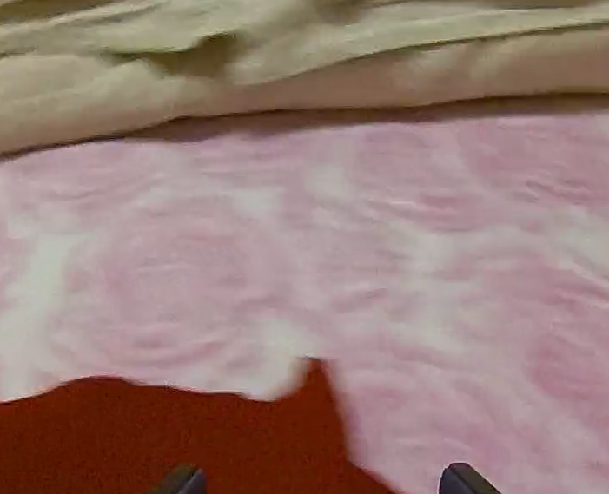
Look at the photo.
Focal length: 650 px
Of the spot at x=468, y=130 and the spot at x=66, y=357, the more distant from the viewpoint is the spot at x=468, y=130.
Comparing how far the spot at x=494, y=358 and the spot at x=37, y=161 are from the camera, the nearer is the spot at x=494, y=358.
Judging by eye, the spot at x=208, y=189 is fourteen inches from the camera.
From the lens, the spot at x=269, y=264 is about thirteen inches away.
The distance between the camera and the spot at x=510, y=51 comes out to fifteen inches.
